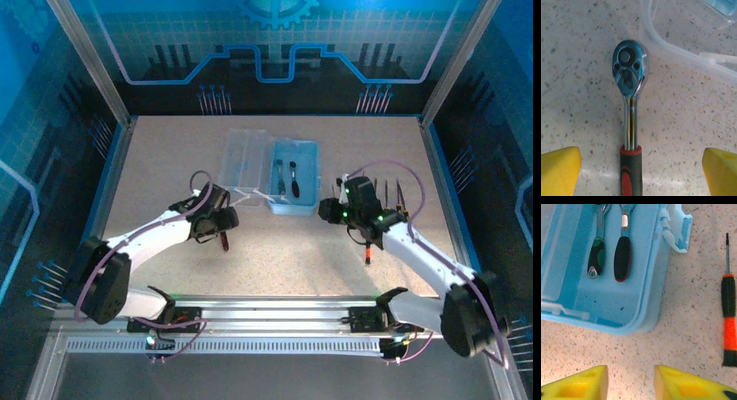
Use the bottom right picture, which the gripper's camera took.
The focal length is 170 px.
The gap from the gripper tips to the black-and-orange screwdriver at <729, 319> is around 12.9 cm.
The gap from the gripper tips to the case at <575, 289> is around 20.8 cm.
